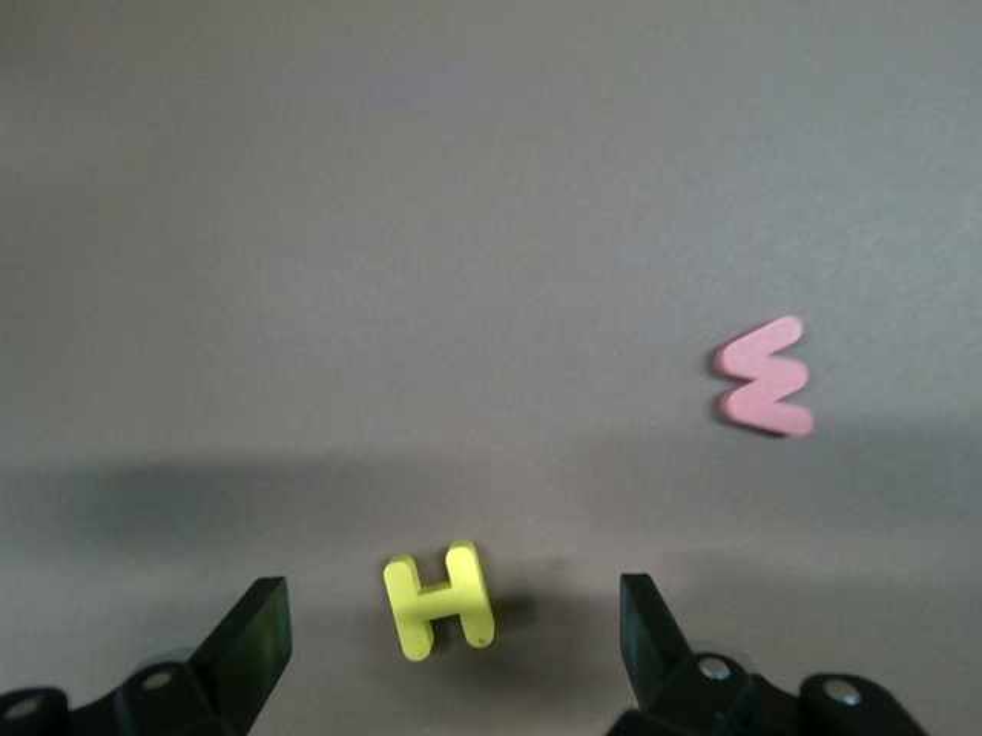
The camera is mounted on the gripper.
Q: How do I reposition the tool tip sideways and up or down so it's aimed at the small yellow letter? [mm]
A: 13mm left, 16mm down
Q: Along the gripper's forward direction, how far do the fingertips have left to the small yellow letter? [mm]
A: 20mm
